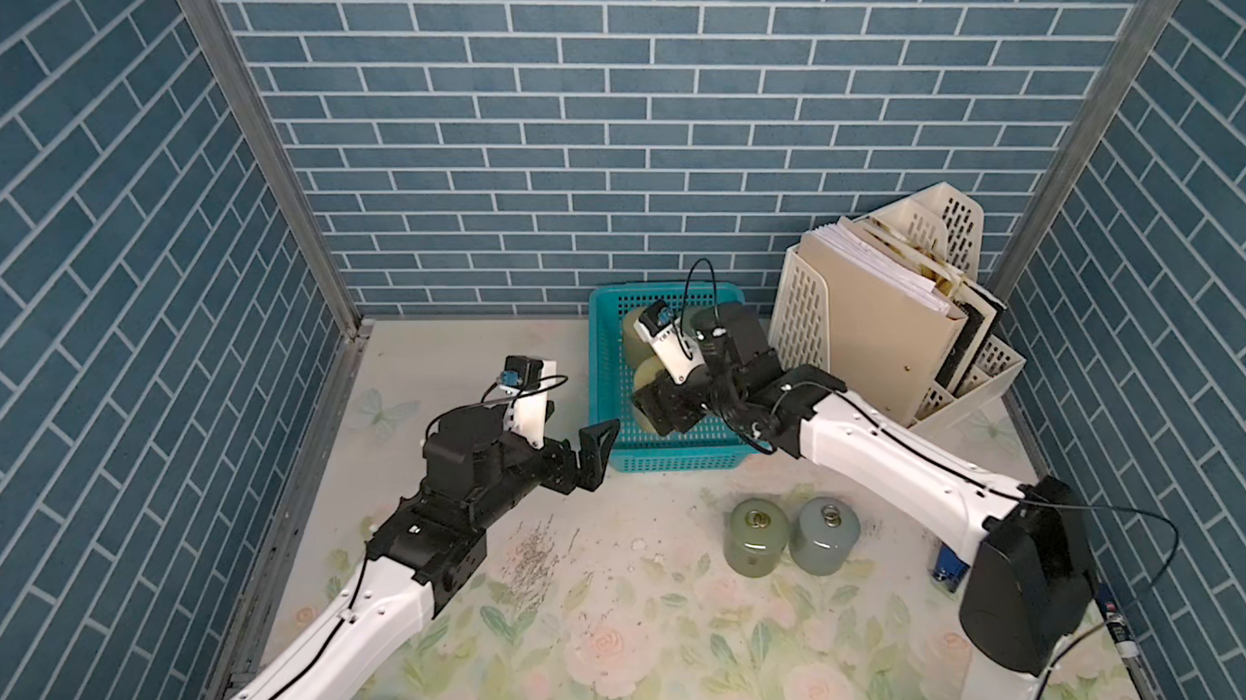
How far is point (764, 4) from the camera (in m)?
0.852
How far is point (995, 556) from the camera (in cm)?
46.5
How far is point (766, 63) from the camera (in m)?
0.912
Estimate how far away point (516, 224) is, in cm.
111.6
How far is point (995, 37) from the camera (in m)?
0.888
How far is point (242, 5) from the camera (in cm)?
85.0
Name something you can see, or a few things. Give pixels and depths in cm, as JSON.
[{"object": "green canister", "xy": [755, 531], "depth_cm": 87.3}, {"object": "blue-grey canister", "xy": [826, 527], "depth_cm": 87.5}, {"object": "stack of papers and booklets", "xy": [887, 257], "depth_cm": 88.6}]
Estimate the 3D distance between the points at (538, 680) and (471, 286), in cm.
69.8
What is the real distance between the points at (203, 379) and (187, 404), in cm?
4.3
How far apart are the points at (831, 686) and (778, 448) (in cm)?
38.5
